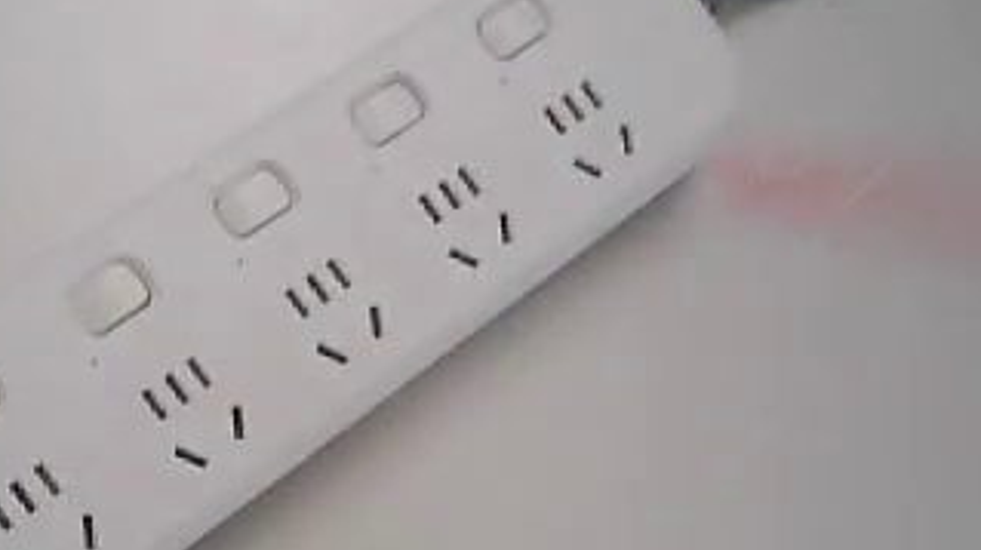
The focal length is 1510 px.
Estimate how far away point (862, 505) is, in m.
0.41
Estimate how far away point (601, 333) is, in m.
0.40
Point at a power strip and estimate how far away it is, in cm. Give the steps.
Location: (182, 351)
Endpoints: (196, 166), (375, 404)
Span in pixels = √((375 − 196)² + (404 − 166)²) = 298 px
Physical span ≈ 7.0 cm
Distance = focal length × physical span ÷ span in pixels = 1510 × 7.0 ÷ 298 = 35.5 cm
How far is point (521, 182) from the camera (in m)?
0.37
